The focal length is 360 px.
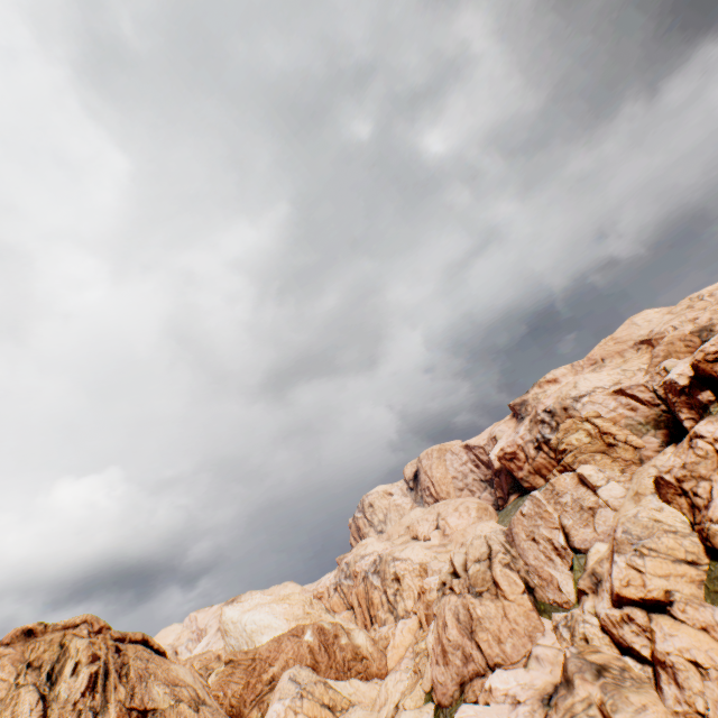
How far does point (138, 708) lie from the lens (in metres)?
34.0

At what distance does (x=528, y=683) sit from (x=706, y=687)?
34.1ft

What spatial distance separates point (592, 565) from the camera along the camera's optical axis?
1081 inches

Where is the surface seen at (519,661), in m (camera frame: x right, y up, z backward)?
(12.30, -23.09, -27.42)

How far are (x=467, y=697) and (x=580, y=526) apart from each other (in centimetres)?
1653

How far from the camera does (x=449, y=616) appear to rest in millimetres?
32000

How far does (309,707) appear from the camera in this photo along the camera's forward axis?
3984 cm

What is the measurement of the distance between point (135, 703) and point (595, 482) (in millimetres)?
47186

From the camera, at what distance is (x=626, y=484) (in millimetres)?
30844

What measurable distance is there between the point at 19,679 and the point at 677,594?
167 ft

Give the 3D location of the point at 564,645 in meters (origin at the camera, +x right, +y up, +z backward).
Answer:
(14.39, -20.04, -25.09)

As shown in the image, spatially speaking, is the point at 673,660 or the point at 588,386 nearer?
the point at 673,660

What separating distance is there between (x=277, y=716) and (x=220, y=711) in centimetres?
803

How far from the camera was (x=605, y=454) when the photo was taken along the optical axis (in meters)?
34.6

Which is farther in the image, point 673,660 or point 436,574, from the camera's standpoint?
point 436,574

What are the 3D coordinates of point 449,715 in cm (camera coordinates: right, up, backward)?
(735, -2899, -2922)

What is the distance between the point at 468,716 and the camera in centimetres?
2302

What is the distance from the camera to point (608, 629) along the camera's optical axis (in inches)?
920

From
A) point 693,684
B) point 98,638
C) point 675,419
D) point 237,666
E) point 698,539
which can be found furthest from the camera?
point 237,666

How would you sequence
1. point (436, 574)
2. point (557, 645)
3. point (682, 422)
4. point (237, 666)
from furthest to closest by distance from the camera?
1. point (436, 574)
2. point (237, 666)
3. point (682, 422)
4. point (557, 645)

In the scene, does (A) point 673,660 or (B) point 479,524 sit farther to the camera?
(B) point 479,524

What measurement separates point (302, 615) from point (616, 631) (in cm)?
5208

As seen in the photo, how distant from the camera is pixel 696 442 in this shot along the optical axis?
25703mm
